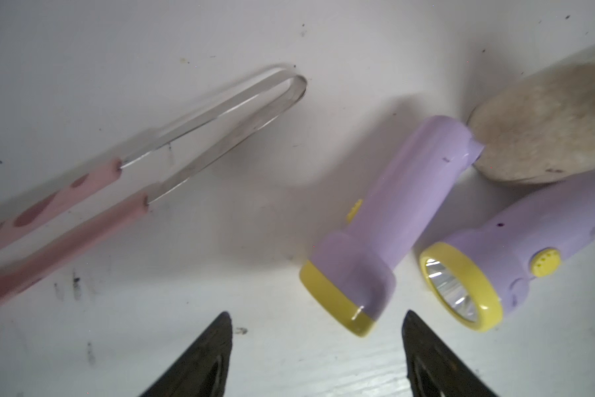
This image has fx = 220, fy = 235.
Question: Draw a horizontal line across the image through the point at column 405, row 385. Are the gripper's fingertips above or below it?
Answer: above

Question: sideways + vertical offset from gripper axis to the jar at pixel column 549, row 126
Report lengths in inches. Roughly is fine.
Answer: right: 5 and up: 3

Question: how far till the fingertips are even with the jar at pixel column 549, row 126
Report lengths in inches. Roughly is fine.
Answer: 2

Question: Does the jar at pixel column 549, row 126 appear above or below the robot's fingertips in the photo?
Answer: above

